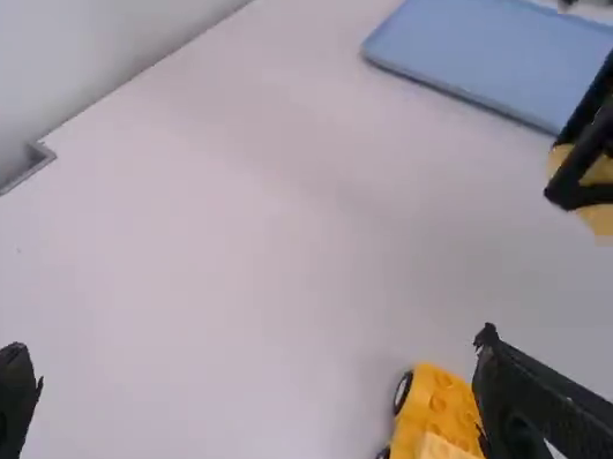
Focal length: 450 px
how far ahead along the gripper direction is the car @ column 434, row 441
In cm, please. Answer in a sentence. Measured along the approach axis, the fingertips are short of the car @ column 434, row 441 by 8.4 cm.
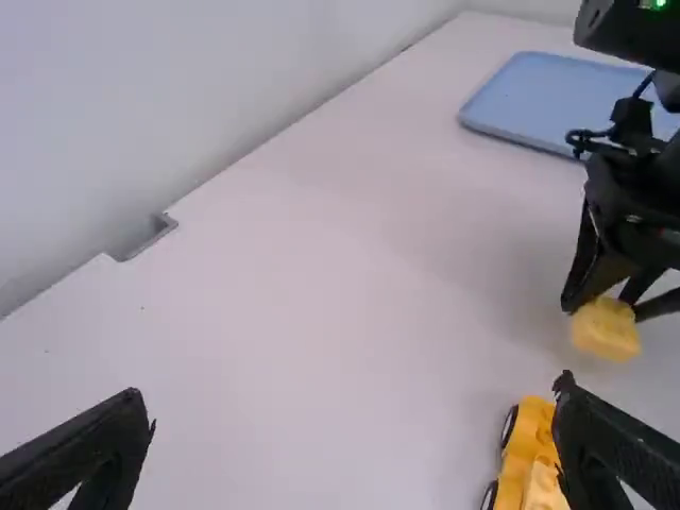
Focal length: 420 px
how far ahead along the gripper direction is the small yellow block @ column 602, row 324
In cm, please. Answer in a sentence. Measured along the approach axis, the fingertips are short of the small yellow block @ column 602, row 324 by 15.1 cm.
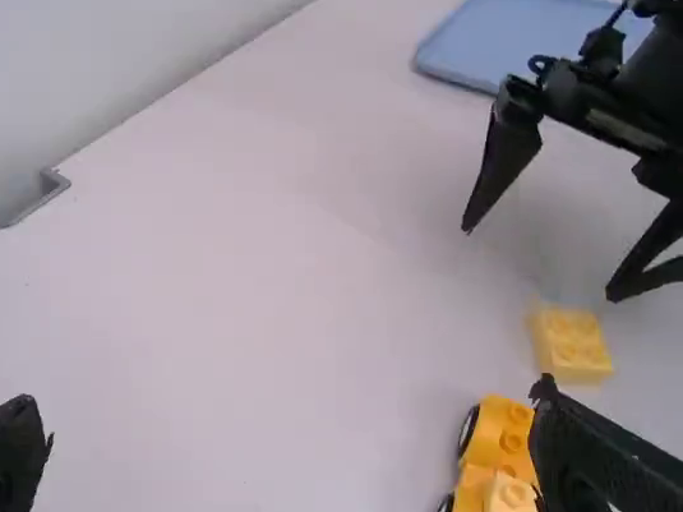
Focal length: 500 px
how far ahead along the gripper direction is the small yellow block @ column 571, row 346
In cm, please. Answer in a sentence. Measured along the approach axis, the fingertips are short of the small yellow block @ column 571, row 346 by 15.6 cm.
